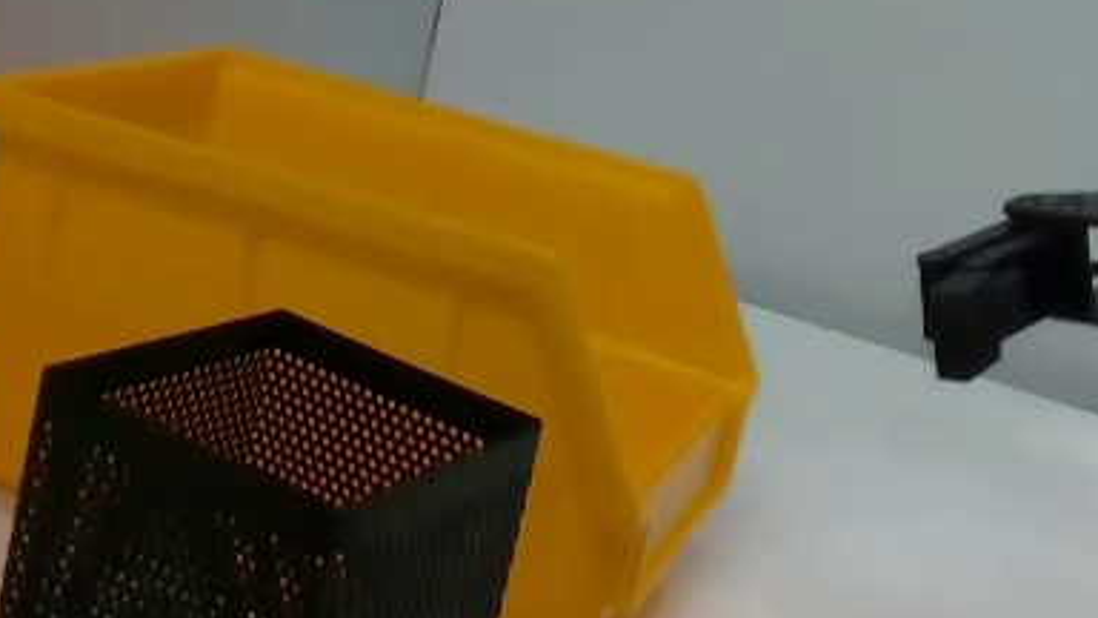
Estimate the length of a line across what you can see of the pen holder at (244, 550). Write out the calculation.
Real span ≈ 9.7 cm
Edges: (18, 504), (504, 594)
Span in pixels = sqrt((504 - 18)^2 + (594 - 504)^2) = 494 px
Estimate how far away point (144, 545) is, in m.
0.314
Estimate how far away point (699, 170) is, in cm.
92.5
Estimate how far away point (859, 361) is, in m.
0.832
